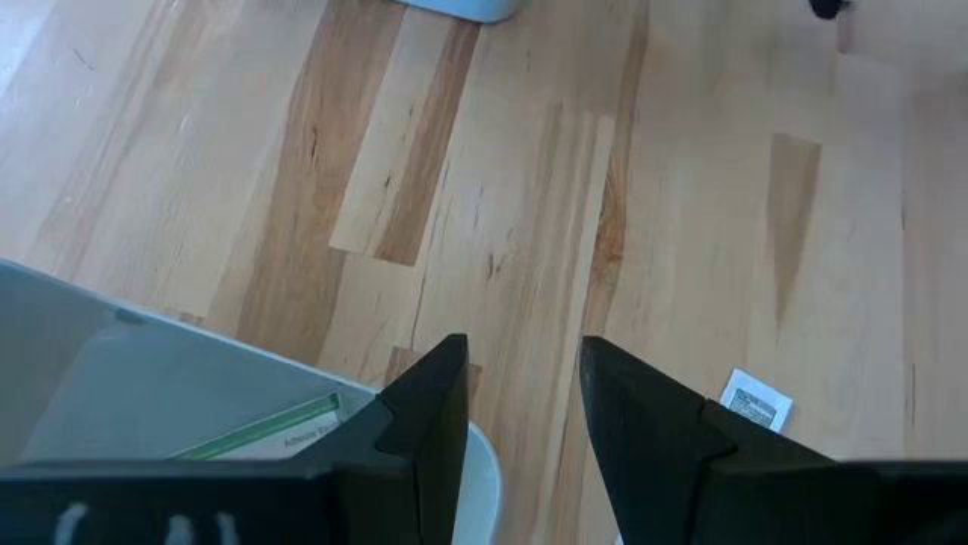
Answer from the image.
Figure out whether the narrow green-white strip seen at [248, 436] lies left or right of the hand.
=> left
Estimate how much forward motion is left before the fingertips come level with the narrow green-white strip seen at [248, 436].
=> 8.0 cm
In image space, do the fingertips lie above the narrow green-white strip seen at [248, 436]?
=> yes
